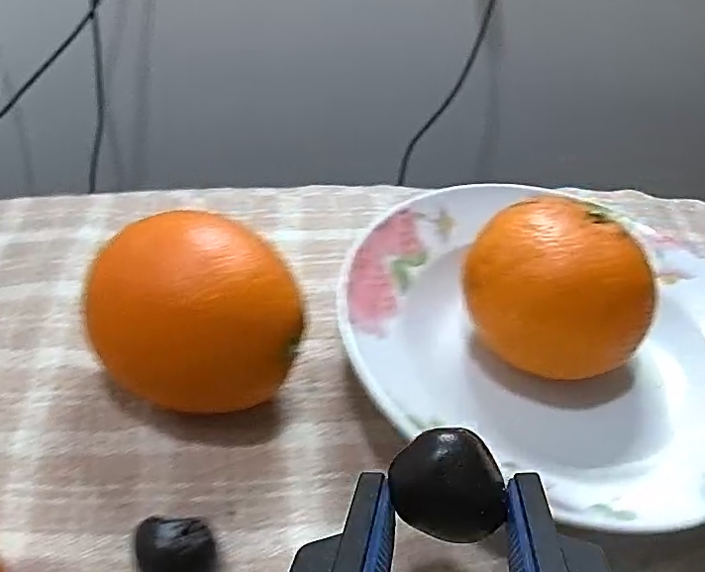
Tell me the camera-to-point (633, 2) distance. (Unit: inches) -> Roughly 16.5 in from the viewpoint.
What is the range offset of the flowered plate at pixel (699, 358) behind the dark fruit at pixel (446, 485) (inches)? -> Close to 4.5 in.
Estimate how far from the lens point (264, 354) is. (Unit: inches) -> It's roughly 7.1 in from the lens.
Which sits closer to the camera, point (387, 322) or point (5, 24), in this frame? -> Point (387, 322) is closer to the camera.
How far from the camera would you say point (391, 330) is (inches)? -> That's 8.4 in.
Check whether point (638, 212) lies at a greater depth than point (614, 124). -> no
